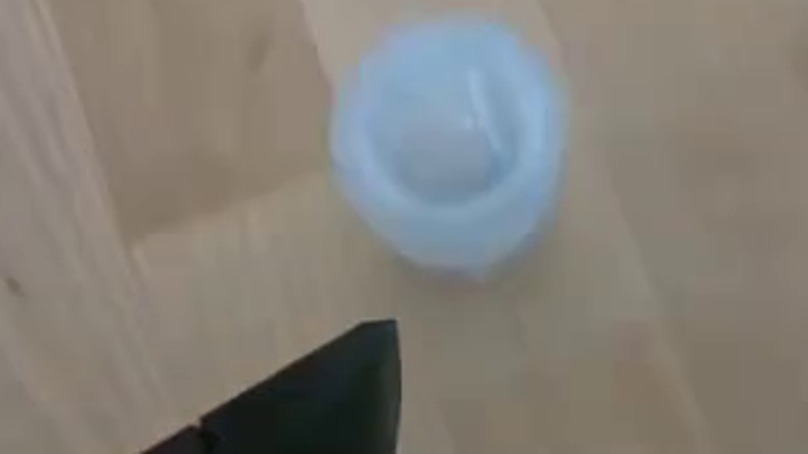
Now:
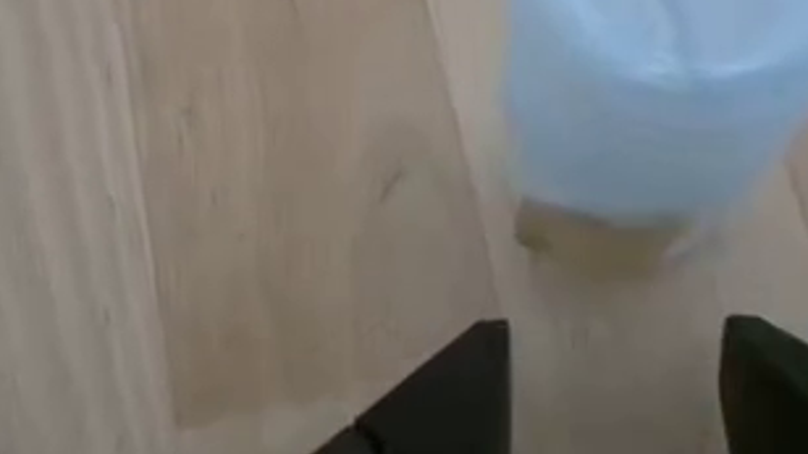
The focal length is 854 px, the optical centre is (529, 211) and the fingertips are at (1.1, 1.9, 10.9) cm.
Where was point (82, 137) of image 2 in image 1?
[20, 47]
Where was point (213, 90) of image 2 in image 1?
[114, 0]
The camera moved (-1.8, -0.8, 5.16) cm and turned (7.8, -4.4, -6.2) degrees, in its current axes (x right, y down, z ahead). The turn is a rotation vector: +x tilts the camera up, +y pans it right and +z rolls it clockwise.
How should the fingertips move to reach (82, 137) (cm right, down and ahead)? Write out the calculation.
Match in image 1: (20, 47)
Lens distortion: small
Without the rotation = (20, 47) rotated by (-7.8, 4.4, 6.2) degrees = (127, 122)
Disparity in x = 127 - 82 = 45 px
Pixels from centre = 127 - 529 = -402 px
Depth = (focal length * move right - pixels from centre * move ahead) / disparity = (854 * (-1.8) - (-402) * 5.16) / 45 = (-1537.2 - (-2074.32)) / 45 = 537.12 / 45 = 11.9 cm
Right of the camera = (x - centre x) * depth / focal length = (82 - 529) * 11.9 / 854 = -6.2 cm
Down from the camera = (y - centre y) * depth / focal length = (137 - 211) * 11.9 / 854 = -1.0 cm
Offset = (right, down, depth) - fingertips = (-6.2, -1.0, 11.9) - (1.1, 1.9, 10.9) = (-7.3, -2.9, 1.0) cm
Is that point where the fingertips would close? no
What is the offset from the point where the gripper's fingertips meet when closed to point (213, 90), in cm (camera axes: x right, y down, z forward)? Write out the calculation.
Match in image 1: (114, 0)
Lens distortion: small
Without the rotation = (114, 0) rotated by (-7.8, 4.4, 6.2) degrees = (219, 87)
Disparity in x = 219 - 213 = 6 px, too small to triangulate
Depth by eye: about 12.9 cm
Right of the camera = (x - centre x) * depth / focal length = (213 - 529) * 12.9 / 854 = -4.8 cm
Down from the camera = (y - centre y) * depth / focal length = (90 - 211) * 12.9 / 854 = -1.8 cm
Offset = (right, down, depth) - fingertips = (-4.8, -1.8, 12.9) - (1.1, 1.9, 10.9) = (-5.9, -3.7, 2.0) cm
Is that point where the fingertips would close? no
